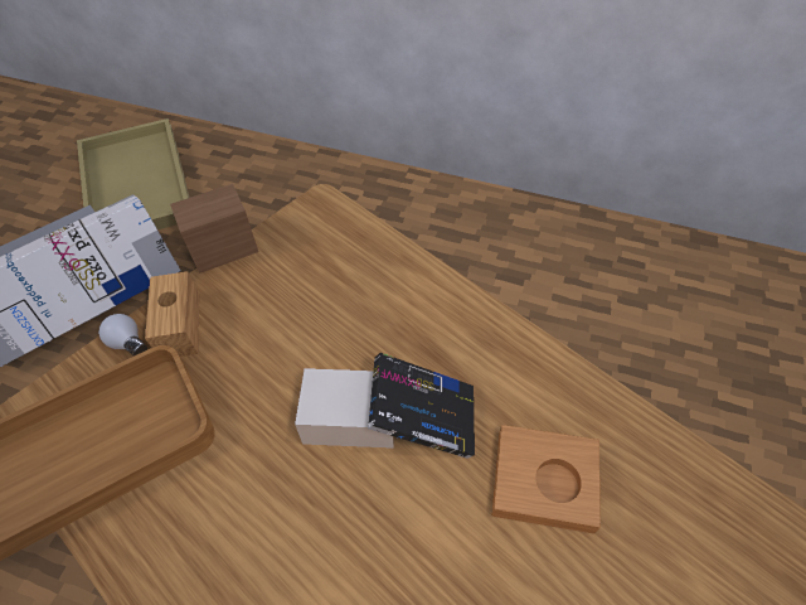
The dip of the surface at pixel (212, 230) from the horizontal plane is 89 deg.
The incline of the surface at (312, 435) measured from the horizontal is 90 deg.
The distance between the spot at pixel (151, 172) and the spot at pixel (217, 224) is 176mm.
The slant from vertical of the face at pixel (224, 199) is 90 deg.
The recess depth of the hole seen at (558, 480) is 11mm.
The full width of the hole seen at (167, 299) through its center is 16mm.
